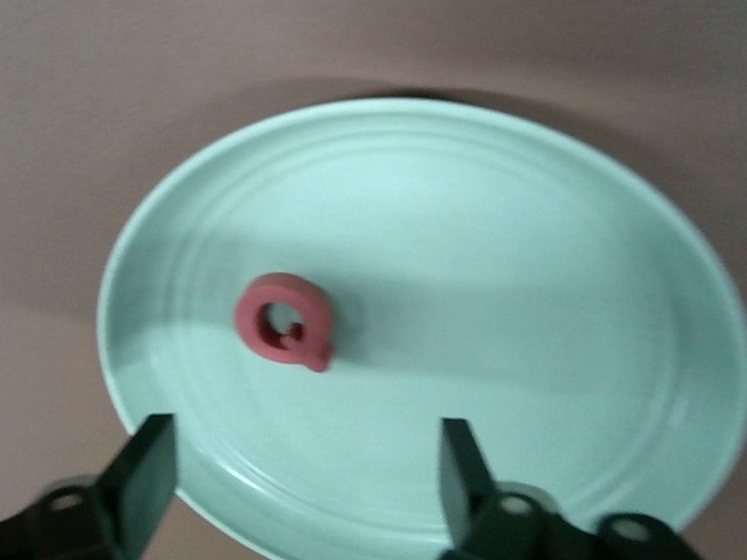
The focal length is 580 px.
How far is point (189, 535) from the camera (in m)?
0.280
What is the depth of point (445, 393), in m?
0.206
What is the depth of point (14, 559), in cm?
10.2
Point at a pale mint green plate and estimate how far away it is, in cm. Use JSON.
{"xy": [521, 291], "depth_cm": 18.2}
